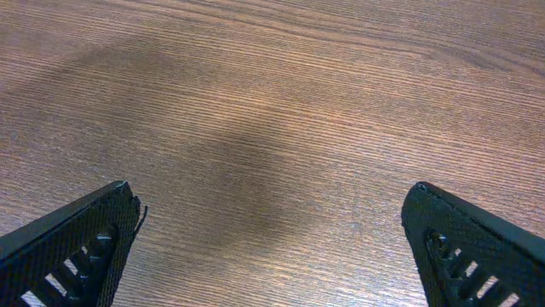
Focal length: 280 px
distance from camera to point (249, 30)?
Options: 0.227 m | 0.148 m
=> 0.227 m
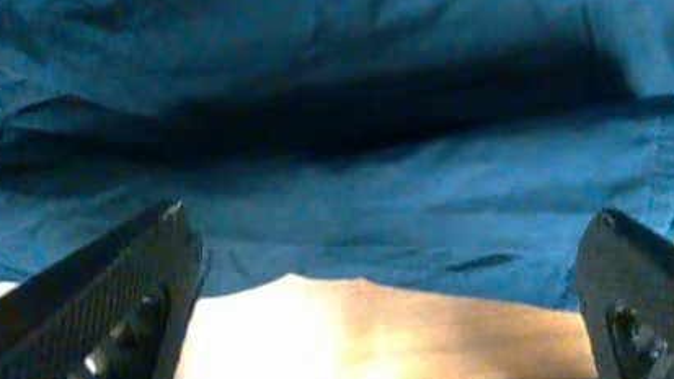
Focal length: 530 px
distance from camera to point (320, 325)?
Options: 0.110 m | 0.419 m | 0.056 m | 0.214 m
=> 0.419 m
